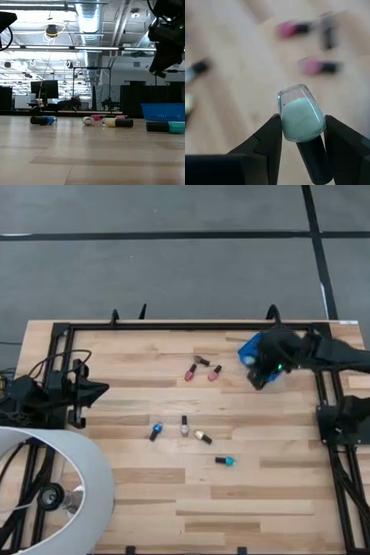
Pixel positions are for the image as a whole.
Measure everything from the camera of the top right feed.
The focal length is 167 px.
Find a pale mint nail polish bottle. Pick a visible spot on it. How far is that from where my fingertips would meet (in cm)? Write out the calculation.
Where the fingertips would meet: at (303, 121), depth ~ 10.9 cm
Pale mint nail polish bottle: at (300, 119), depth ~ 9.2 cm
Forward = object depth - fingertip depth = 9.2 - 10.9 = -1.7 cm
Right of the fingertips ~ -0.3 cm
Down from the fingertips ~ -0.4 cm
Distance = sqrt(forward**2 + right**2 + down**2) = sqrt((-1.7)**2 + (-0.3)**2 + (-0.4)**2) = 1.8 cm
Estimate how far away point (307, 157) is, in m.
0.10
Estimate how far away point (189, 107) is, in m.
0.26
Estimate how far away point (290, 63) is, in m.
0.28
